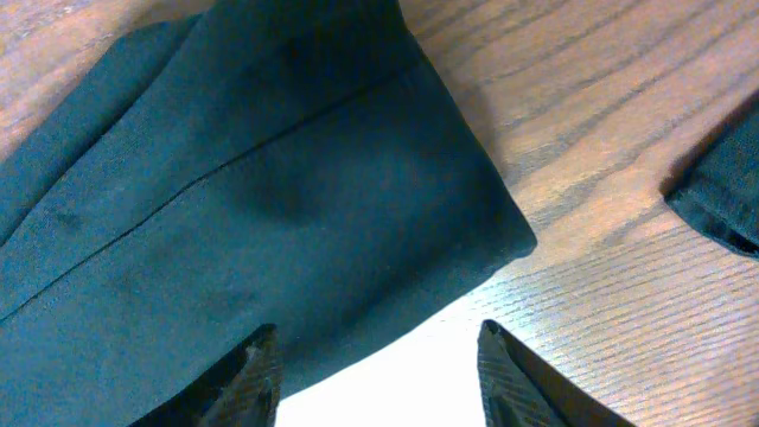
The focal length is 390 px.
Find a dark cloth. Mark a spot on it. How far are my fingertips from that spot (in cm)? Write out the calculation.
Where the fingertips would meet: pixel (375, 353), depth ~ 9.5 cm
Dark cloth: pixel (254, 184), depth ~ 13.6 cm
Forward = object depth - fingertip depth = 13.6 - 9.5 = 4.1 cm
Right of the fingertips ~ -4.3 cm
Down from the fingertips ~ -4.4 cm
Distance = sqrt(forward**2 + right**2 + down**2) = sqrt(4.1**2 + (-4.3)**2 + (-4.4)**2) = 7.4 cm
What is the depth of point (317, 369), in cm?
16.2
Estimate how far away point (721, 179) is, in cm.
12.9
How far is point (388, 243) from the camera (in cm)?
14.4
